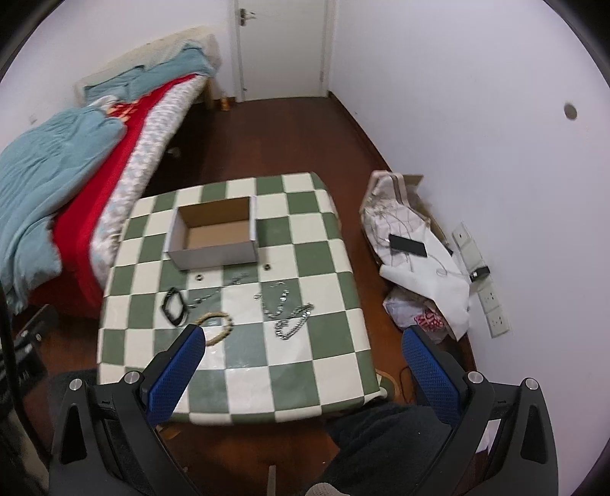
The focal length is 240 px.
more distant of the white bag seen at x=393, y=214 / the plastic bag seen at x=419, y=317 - the white bag
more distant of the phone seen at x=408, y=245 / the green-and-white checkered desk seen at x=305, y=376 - the phone
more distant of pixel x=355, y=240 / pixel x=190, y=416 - pixel x=355, y=240
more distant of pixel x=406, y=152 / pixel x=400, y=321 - pixel x=406, y=152
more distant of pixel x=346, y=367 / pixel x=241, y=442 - pixel x=241, y=442
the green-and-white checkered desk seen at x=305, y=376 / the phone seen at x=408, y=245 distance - 64.5 centimetres
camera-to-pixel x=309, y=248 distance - 50.3 centimetres
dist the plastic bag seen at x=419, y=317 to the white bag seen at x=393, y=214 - 42.4 centimetres
